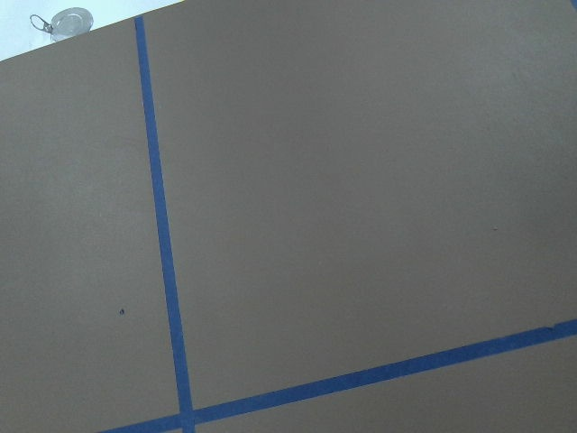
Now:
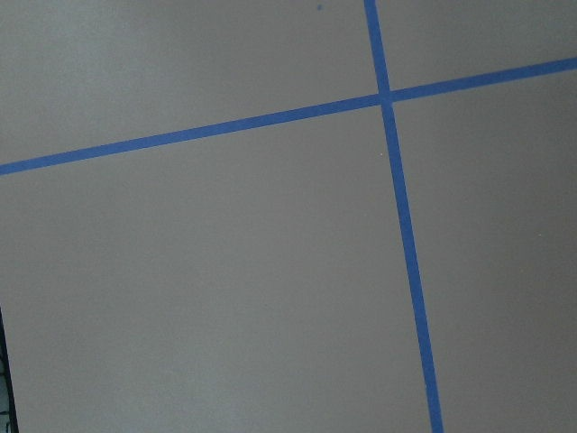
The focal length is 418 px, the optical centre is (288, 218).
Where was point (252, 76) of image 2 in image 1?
[51, 390]
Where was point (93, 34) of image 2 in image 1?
out of view
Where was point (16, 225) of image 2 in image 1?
out of view
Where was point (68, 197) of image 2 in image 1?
out of view
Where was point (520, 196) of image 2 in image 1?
out of view
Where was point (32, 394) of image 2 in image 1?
out of view
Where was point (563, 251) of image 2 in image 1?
out of view
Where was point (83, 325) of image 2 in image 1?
out of view
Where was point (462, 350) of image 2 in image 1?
out of view
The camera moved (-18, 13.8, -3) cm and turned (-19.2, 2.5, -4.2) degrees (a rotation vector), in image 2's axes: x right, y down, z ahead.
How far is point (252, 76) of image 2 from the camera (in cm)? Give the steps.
Same point in image 1: (51, 390)
Lens distortion: small
Corrected for the turn = (51, 390) rotated by (19.2, -2.5, 4.2) degrees = (37, 226)
Disparity in x = 37 - 252 = -215 px
Pixels from centre = 37 - 288 = -251 px
Depth = (focal length * move right - pixels from centre * move ahead) / disparity = (418 * (-18) - (-251) * (-3)) / (-215) = (-7524 - 753) / (-215) = -8277 / (-215) = 38.5 cm
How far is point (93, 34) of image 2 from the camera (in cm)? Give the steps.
Same point in image 1: out of view, so can't triangulate
Estimated depth ~ 40.1 cm
